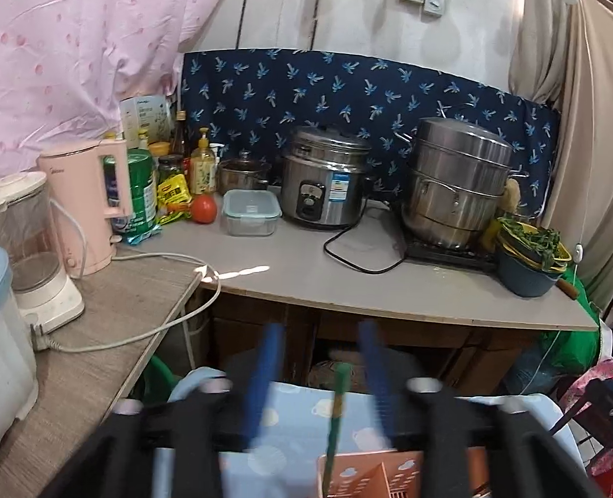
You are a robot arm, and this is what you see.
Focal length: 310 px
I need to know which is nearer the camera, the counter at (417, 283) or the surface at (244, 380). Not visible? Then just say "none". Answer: the surface at (244, 380)
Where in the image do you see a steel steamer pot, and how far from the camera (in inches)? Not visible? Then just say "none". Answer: (458, 185), 25.8 inches
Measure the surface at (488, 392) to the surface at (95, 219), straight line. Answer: ~50.7 inches
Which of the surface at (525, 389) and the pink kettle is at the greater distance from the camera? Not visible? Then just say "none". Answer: the surface at (525, 389)
